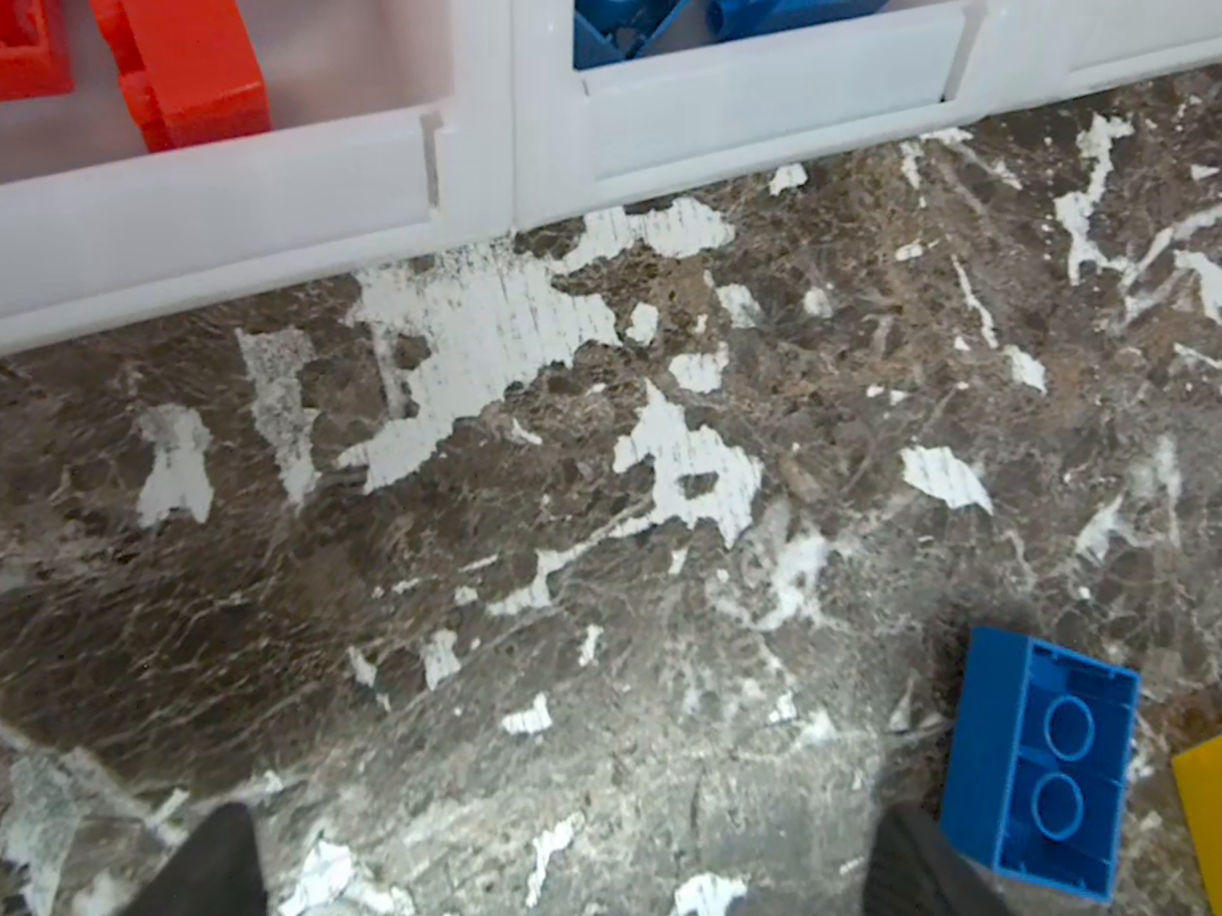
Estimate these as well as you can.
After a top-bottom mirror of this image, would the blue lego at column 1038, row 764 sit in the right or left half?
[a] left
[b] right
[b]

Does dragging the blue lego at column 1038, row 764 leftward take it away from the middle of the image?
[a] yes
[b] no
[b]

